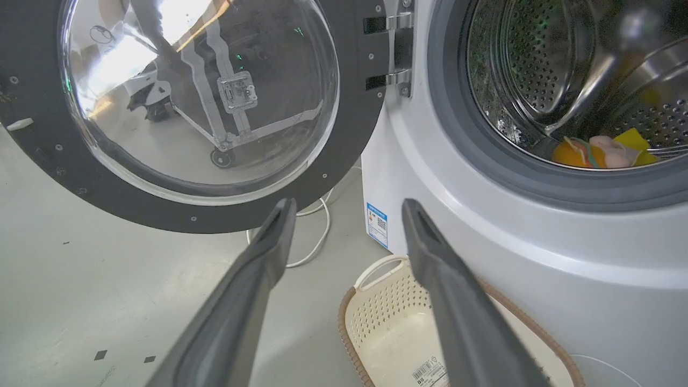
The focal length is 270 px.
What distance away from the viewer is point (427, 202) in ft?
1.508

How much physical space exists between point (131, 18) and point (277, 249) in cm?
31.0

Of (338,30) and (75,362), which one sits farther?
(75,362)

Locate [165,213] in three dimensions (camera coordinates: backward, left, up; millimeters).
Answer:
(-363, 247, -31)

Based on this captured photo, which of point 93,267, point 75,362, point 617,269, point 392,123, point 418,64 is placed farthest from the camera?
point 93,267

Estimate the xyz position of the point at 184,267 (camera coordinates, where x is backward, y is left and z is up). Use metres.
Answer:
(-0.705, 0.427, -0.208)

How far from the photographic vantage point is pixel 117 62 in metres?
0.259

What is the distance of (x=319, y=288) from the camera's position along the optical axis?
61.4 centimetres

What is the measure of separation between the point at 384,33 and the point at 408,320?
1.672 ft

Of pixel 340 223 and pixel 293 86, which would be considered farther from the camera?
pixel 340 223

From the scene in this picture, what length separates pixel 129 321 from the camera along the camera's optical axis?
58.8 cm

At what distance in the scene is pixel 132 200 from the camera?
33.8 cm

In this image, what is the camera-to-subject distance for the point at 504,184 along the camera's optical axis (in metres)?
0.355

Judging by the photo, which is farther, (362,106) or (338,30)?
(362,106)

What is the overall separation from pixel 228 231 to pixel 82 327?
0.529 meters

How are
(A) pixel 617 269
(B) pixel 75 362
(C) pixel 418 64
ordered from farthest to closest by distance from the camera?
(B) pixel 75 362 → (C) pixel 418 64 → (A) pixel 617 269

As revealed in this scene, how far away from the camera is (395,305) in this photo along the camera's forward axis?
0.514 meters

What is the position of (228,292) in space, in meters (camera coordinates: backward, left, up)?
(-0.068, 0.030, -0.026)

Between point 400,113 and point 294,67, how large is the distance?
0.197 m

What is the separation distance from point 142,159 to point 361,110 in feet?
0.961

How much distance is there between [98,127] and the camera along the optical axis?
0.283 m

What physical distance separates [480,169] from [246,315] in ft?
1.261

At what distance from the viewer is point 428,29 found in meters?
0.348
